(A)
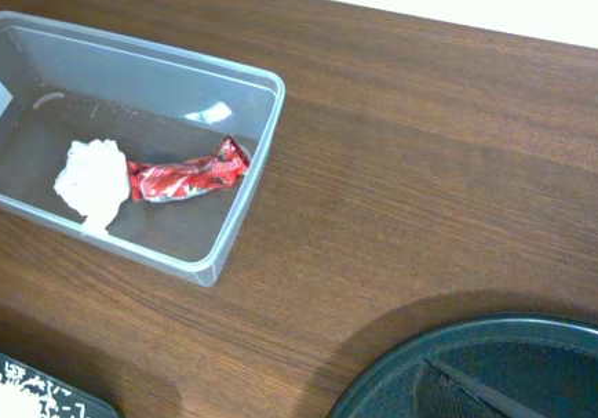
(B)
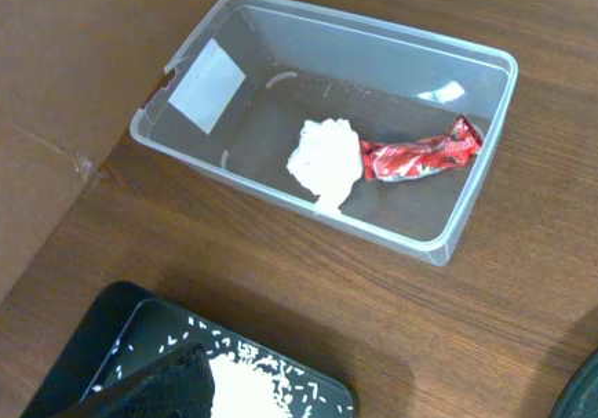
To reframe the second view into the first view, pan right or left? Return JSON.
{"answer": "right"}
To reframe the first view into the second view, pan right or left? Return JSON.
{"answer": "left"}
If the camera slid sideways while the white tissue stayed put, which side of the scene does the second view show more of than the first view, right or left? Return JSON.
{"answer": "left"}
